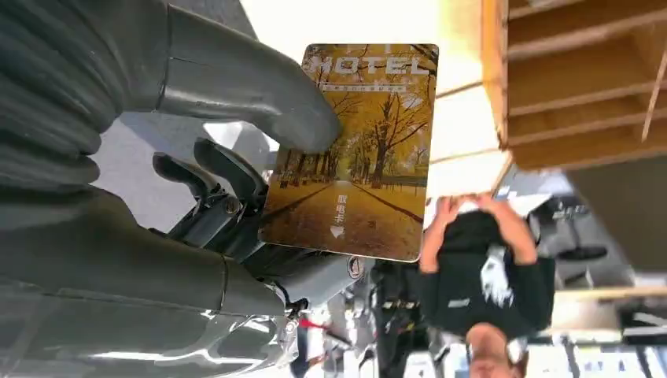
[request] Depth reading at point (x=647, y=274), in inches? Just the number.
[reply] 11.7
